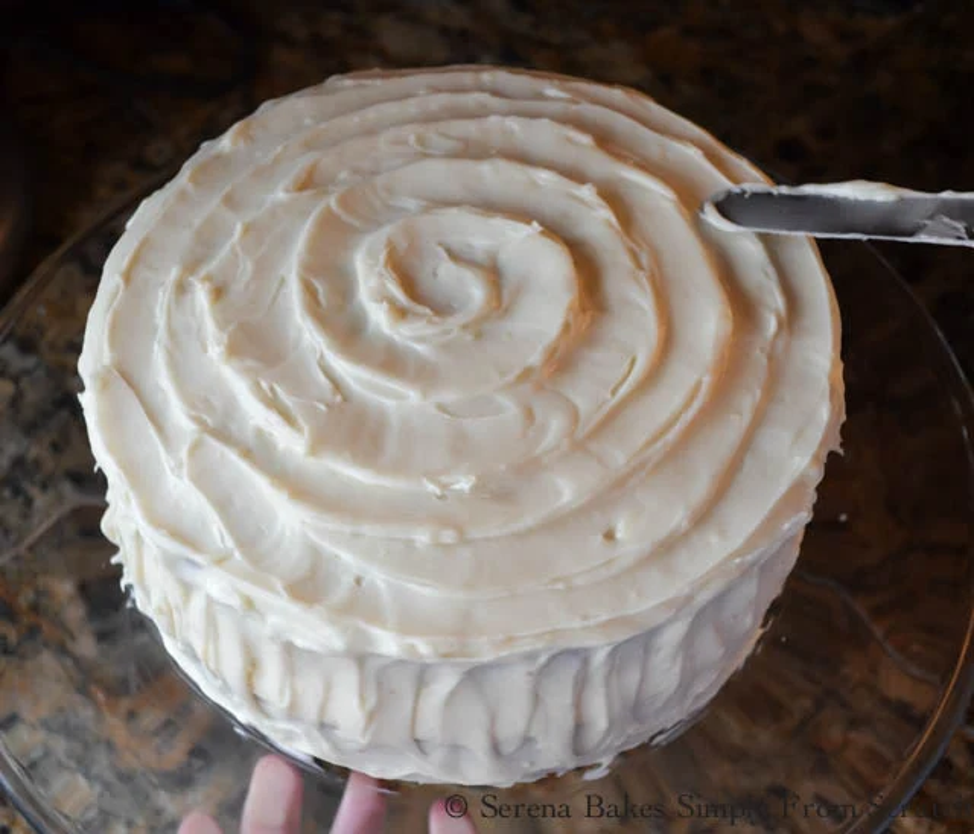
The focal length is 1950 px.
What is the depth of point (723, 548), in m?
0.582
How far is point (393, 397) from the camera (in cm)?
58.7
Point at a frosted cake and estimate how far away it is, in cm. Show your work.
Position in the image: (457, 420)
Opposite edges: (85, 390), (834, 445)
Span in pixels = √((834 − 85)² + (445 − 390)²) = 751 px
Physical span ≈ 23.0 cm
Distance = focal length × physical span ÷ span in pixels = 1950 × 23.0 ÷ 751 = 59.7 cm
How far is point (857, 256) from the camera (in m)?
0.760
